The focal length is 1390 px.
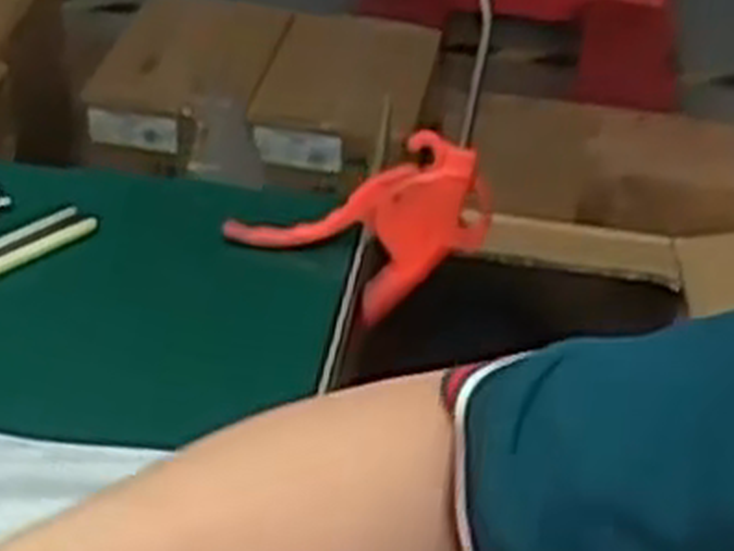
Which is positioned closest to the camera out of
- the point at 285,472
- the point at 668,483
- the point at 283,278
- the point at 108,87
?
the point at 668,483

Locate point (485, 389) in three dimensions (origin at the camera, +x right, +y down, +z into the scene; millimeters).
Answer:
(31, 30, 371)

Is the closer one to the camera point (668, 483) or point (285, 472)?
point (668, 483)

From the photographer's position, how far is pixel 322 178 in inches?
56.25

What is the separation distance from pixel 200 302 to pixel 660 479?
392 mm

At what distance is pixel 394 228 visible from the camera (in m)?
0.65

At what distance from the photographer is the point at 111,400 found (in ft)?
2.26

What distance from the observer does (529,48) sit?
7.488 ft

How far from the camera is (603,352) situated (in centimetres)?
36.8

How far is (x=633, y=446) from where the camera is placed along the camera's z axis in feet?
1.09

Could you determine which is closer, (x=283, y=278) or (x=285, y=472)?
(x=285, y=472)

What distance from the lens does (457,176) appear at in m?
0.64

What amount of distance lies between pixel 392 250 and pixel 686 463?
1.154 ft

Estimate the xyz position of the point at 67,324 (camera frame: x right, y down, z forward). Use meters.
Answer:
(-0.145, 0.024, 0.673)

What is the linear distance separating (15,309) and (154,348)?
70 millimetres

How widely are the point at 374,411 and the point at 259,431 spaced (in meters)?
0.04

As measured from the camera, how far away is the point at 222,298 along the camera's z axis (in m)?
0.68

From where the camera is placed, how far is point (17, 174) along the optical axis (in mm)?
726

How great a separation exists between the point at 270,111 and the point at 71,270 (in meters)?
0.82

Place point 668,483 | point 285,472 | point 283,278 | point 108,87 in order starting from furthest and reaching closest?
point 108,87
point 283,278
point 285,472
point 668,483

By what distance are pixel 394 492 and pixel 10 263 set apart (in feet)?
1.13

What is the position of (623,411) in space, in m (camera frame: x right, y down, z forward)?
(0.063, 0.033, 0.341)
